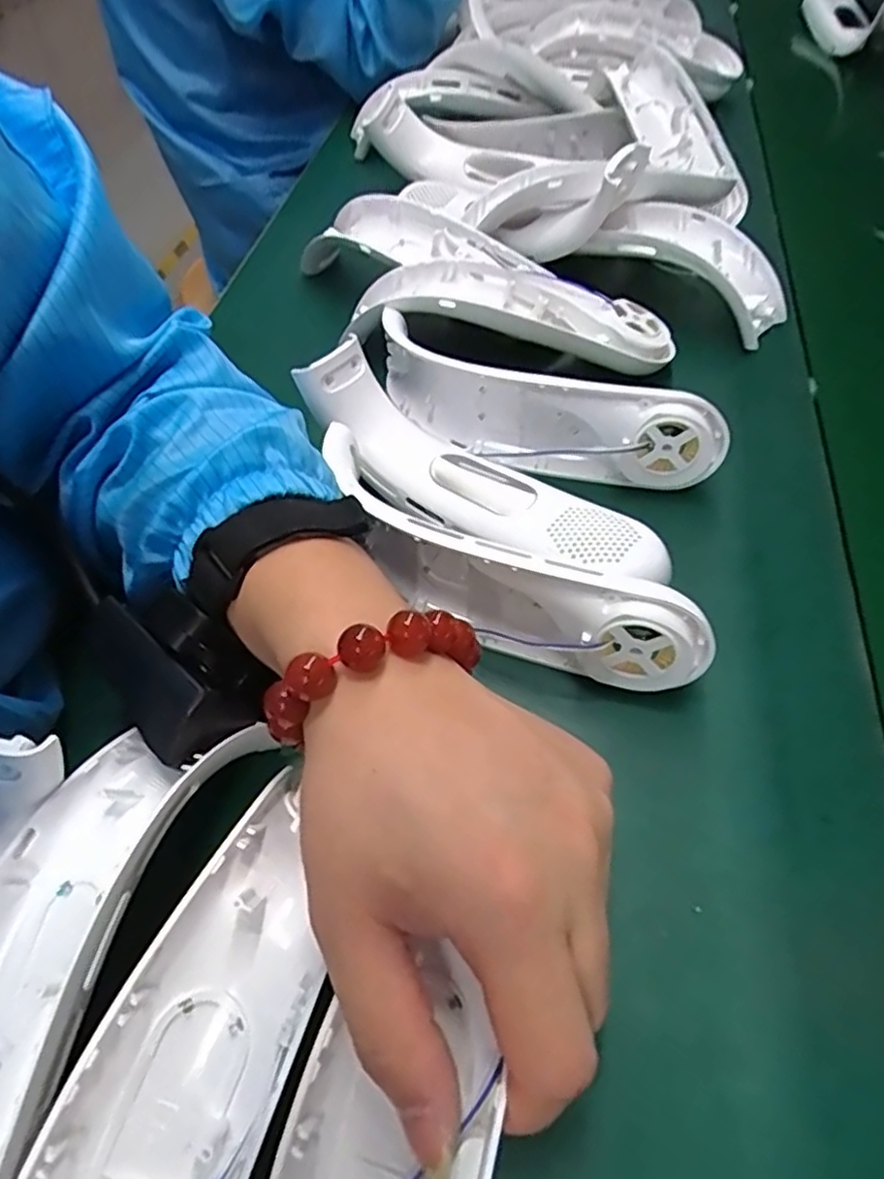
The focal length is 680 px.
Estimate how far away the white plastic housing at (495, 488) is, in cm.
32.9
